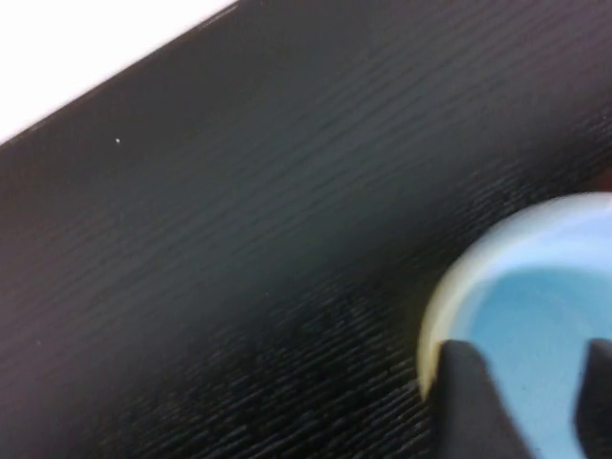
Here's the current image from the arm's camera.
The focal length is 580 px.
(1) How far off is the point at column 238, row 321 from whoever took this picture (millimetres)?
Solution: 261 millimetres
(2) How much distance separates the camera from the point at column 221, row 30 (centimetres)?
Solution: 29 centimetres
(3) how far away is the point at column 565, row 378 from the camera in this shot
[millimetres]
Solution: 235 millimetres
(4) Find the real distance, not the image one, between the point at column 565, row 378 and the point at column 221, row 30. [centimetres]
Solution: 22 centimetres
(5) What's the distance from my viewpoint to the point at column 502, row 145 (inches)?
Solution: 10 inches
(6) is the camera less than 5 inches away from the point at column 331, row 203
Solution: no
